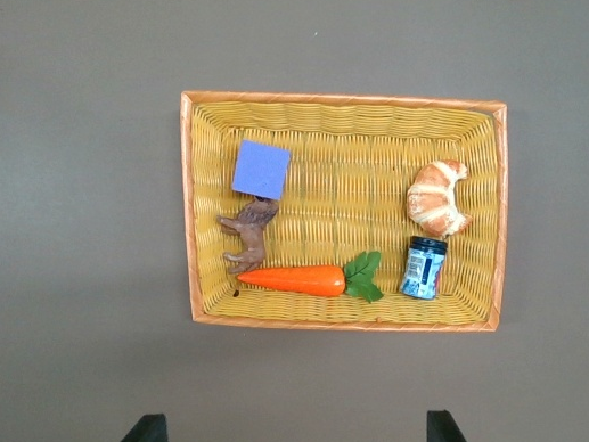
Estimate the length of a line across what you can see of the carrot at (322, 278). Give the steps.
Physical span ≈ 16.5 cm
Endpoints: (250, 283), (373, 276)
Span in the image = √((373 - 250)² + (283 - 276)²) = 123 px
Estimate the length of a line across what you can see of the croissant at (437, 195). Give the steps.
Physical span ≈ 9.5 cm
Endpoints: (434, 162), (441, 236)
Span in the image = √((441 - 434)² + (236 - 162)²) = 74 px
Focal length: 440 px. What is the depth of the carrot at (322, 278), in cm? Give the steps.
Distance = focal length × physical span / span in the image = 440 × 16.5 / 123 = 59.0 cm
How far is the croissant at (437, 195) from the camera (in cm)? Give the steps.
Distance = focal length × physical span / span in the image = 440 × 9.5 / 74 = 56.5 cm
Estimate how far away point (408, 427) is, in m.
0.644
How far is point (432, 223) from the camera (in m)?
0.566
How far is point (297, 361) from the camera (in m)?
0.629
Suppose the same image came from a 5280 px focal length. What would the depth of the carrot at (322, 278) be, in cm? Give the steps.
Distance = focal length × physical span / span in the image = 5280 × 16.5 / 123 = 708.3 cm
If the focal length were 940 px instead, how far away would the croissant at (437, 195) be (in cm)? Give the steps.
Distance = focal length × physical span / span in the image = 940 × 9.5 / 74 = 120.7 cm
